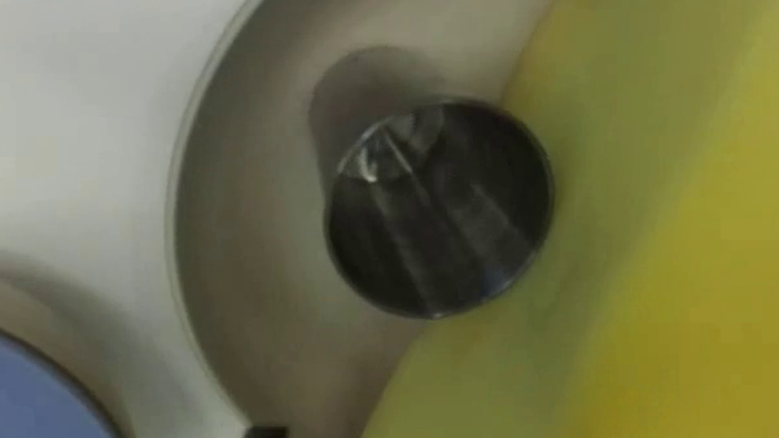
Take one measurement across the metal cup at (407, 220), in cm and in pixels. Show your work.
True size ~ 5.8 cm
Edges: (330, 250), (549, 168)
Size in pixels = sqrt((549 - 330)**2 + (250 - 168)**2) = 234 px
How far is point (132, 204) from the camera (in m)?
0.321
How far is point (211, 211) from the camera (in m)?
0.301
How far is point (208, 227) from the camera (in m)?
0.302
